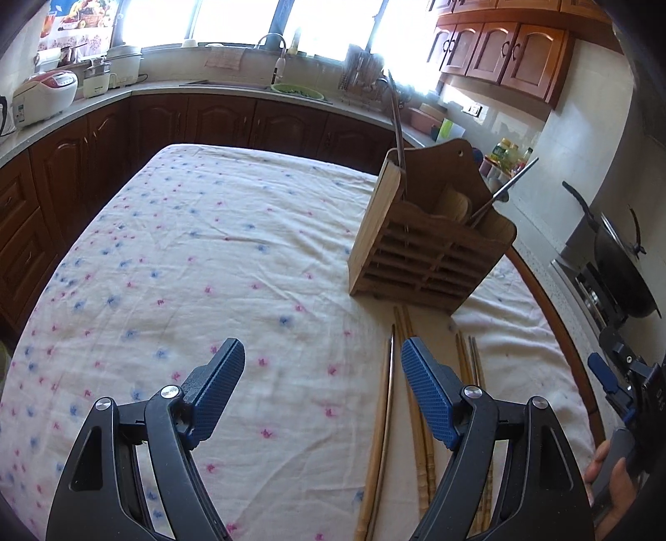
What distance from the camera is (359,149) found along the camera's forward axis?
4.015 ft

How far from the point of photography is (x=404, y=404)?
0.195m

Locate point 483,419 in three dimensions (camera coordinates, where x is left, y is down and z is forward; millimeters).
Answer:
(-49, 44, 56)

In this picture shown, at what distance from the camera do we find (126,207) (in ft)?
0.887

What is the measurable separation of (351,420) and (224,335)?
12.3 cm

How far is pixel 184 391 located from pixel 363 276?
20.8 cm

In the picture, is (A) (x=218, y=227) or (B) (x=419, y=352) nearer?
(B) (x=419, y=352)

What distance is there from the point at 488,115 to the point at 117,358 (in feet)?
6.016

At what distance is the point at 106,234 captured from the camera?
0.229 meters

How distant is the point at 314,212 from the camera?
1.220 ft

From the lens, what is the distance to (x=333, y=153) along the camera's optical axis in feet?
4.053

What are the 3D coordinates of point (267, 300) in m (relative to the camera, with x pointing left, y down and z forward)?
(0.050, 0.025, 0.237)

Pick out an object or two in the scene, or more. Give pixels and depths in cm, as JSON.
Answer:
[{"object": "floral cloth", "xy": [208, 249], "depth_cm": 26.1}]

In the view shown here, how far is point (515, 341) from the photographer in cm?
28.9

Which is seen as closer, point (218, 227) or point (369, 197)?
point (218, 227)

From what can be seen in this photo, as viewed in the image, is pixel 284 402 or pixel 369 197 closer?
pixel 284 402

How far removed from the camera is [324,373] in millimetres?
200

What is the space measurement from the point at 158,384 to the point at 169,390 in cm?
11.6
